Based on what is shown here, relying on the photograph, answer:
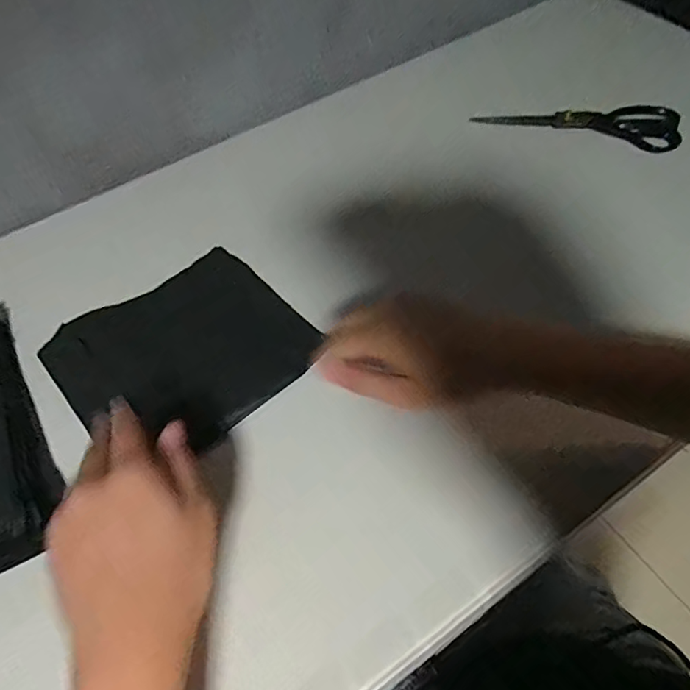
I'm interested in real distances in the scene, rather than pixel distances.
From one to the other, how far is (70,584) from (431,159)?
0.674 metres

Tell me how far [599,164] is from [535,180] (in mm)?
80

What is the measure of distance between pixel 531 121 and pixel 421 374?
475 mm

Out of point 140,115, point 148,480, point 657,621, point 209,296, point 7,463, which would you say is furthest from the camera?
point 657,621

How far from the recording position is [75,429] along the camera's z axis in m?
0.461

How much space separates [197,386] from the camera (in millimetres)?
483

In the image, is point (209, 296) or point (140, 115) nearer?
point (209, 296)

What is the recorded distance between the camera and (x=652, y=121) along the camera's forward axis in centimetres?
63.8

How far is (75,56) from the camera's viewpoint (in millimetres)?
549

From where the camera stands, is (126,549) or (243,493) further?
(243,493)

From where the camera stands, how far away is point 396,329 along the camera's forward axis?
0.352 m

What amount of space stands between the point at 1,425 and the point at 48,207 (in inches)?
11.11

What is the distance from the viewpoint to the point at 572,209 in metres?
0.709

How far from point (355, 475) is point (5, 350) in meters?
0.365

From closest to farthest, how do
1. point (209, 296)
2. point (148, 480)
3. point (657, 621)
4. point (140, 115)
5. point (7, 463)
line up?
point (148, 480)
point (7, 463)
point (209, 296)
point (140, 115)
point (657, 621)

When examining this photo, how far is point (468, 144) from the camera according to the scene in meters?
0.702

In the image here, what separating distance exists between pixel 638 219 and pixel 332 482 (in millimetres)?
525

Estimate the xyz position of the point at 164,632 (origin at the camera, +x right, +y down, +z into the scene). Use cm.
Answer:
(-9.2, 14.7, 26.4)

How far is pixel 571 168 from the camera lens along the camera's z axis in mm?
683

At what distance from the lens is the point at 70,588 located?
0.861 feet

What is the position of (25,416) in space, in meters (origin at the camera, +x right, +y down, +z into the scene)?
(-0.284, 0.064, 0.460)

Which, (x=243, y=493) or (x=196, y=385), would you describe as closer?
(x=243, y=493)

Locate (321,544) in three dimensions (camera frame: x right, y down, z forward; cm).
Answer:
(-1.9, 16.1, 41.6)
